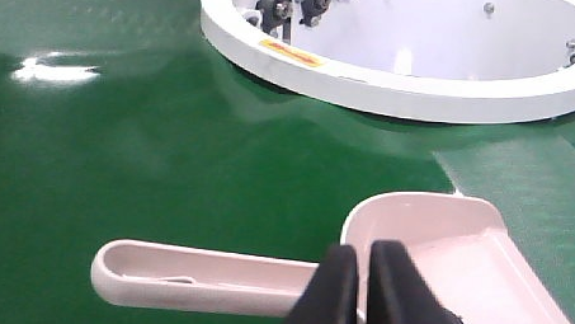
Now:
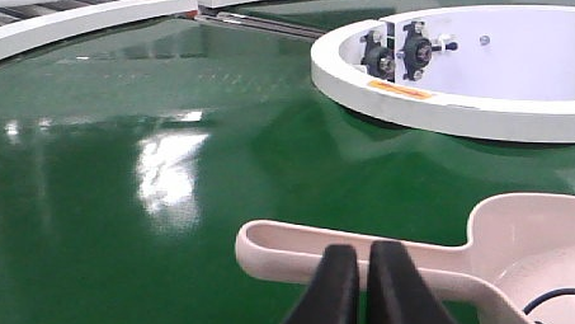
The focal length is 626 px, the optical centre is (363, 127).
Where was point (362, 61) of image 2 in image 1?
[257, 5]
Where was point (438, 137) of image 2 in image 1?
[326, 107]
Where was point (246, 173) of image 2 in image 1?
[120, 137]
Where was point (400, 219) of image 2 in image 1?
[279, 200]
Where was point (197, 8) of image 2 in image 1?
out of view
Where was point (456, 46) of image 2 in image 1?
out of view
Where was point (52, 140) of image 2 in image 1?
out of view
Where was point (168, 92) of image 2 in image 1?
[35, 25]
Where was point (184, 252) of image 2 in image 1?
[44, 231]
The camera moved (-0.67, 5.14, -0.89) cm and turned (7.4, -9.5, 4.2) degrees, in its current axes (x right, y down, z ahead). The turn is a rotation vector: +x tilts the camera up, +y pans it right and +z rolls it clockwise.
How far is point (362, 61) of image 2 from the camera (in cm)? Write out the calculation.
Match in image 1: (257, 5)
Lens distortion: small
With the camera's turn undone = (257, 5) rotated by (-7.4, 9.5, -4.2) degrees = (357, 93)
Disparity in y = 93 - 61 = 32 px
Pixels from centre = 93 - 127 = -34 px
Depth = (focal length · move down - pixels from centre · move ahead) / disparity = (626 · 5.14 - (-34) · (-0.89)) / 32 = (3217.64 - 30.26) / 32 = 3187.38 / 32 = 99.6 cm
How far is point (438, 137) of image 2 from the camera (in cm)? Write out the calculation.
Match in image 1: (326, 107)
Lens distortion: small
With the camera's turn undone = (326, 107) rotated by (-7.4, 9.5, -4.2) degrees = (432, 187)
Disparity in y = 187 - 137 = 50 px
Pixels from centre = 187 - 127 = 60 px
Depth = (focal length · move down - pixels from centre · move ahead) / disparity = (626 · 5.14 - 60 · (-0.89)) / 50 = (3217.64 - (-53.4)) / 50 = 3271.04 / 50 = 65.4 cm
